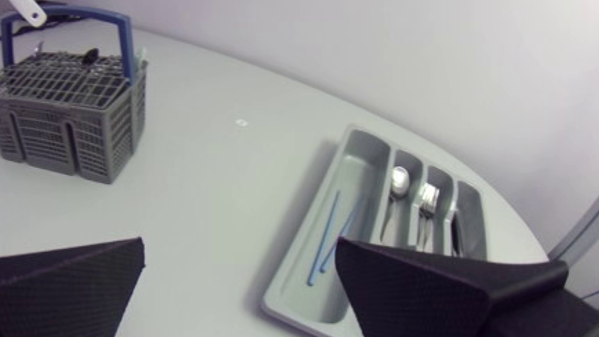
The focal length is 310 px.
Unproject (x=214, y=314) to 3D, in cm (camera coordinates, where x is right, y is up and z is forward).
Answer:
(-8.1, -14.8, 28.3)

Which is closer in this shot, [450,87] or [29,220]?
[29,220]

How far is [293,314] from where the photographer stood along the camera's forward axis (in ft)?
0.912

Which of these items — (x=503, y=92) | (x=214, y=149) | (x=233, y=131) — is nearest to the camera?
(x=214, y=149)

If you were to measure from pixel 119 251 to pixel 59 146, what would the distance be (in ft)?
1.154

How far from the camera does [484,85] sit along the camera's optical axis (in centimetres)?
62.4

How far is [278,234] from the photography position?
388mm

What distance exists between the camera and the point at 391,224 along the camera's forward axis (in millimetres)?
458

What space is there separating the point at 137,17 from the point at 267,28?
438 mm

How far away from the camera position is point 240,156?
0.481 m

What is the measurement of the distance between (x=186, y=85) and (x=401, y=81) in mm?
484

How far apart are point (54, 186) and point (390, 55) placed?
0.696m

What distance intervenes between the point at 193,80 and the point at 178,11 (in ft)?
0.962

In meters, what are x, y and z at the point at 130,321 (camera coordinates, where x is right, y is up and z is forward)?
(-0.157, -0.151, 0.244)

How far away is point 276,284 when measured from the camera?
0.294m

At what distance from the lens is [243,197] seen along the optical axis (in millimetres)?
418

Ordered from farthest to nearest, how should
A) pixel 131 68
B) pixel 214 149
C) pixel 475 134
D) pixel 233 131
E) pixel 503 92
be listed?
pixel 475 134 > pixel 503 92 > pixel 233 131 > pixel 214 149 > pixel 131 68

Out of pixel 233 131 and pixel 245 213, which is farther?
pixel 233 131

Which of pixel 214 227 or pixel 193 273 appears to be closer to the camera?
pixel 193 273

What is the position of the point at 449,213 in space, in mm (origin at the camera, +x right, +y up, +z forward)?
(249, -73, 469)

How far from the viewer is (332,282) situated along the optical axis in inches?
13.94

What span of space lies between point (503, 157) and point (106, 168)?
85.8 cm

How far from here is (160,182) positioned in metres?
0.391
